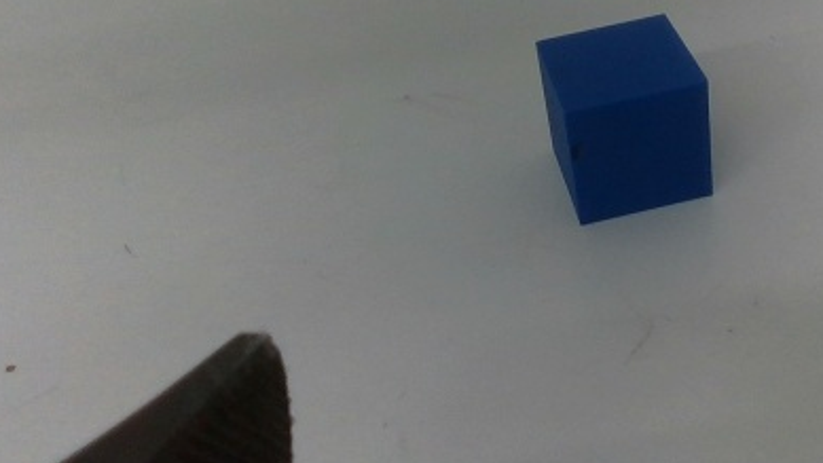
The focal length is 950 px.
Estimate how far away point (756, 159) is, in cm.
36.4
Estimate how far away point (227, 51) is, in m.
0.507
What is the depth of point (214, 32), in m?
0.529
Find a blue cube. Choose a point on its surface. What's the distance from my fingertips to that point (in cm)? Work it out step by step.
Where the fingertips would meet: pixel (573, 406), depth ≈ 11.9 cm
Blue cube: pixel (625, 117), depth ≈ 32.3 cm
Forward = object depth − fingertip depth = 32.3 − 11.9 = 20.4 cm
Right of the fingertips ≈ 3.0 cm
Down from the fingertips ≈ -4.3 cm
Distance = √(forward² + right² + down²) = √(20.4² + 3.0² + (-4.3)²) = 21.1 cm
